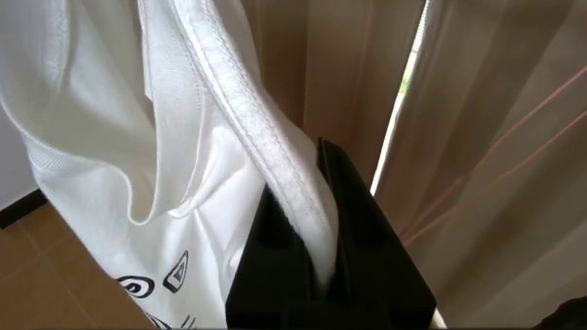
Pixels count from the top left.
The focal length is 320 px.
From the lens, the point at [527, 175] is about 66.6 cm away.
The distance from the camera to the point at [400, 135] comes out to 74.4 cm.
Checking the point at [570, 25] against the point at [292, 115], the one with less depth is the point at [570, 25].
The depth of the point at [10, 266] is 130.8 cm.
